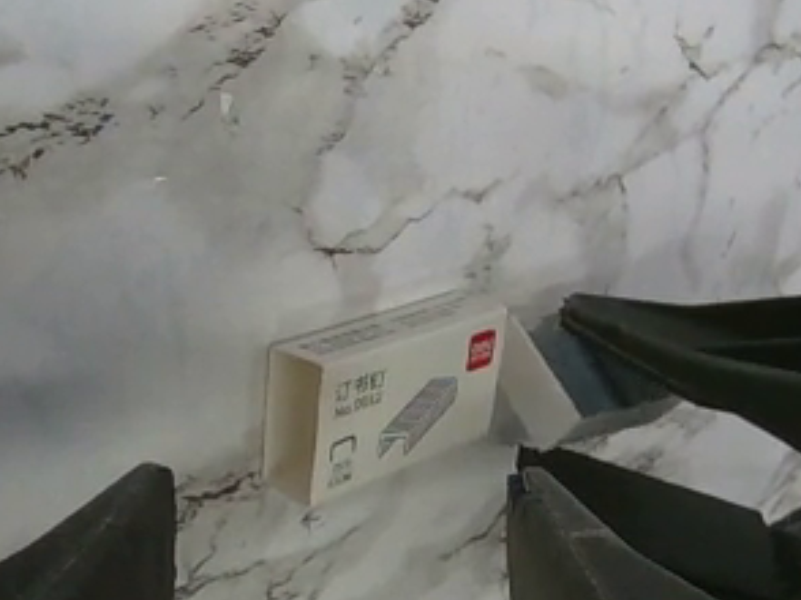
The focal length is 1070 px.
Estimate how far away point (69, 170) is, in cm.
15.8
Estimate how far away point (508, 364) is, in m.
0.254
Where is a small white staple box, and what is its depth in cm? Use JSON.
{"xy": [374, 394], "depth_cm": 20.6}
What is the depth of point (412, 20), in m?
0.199
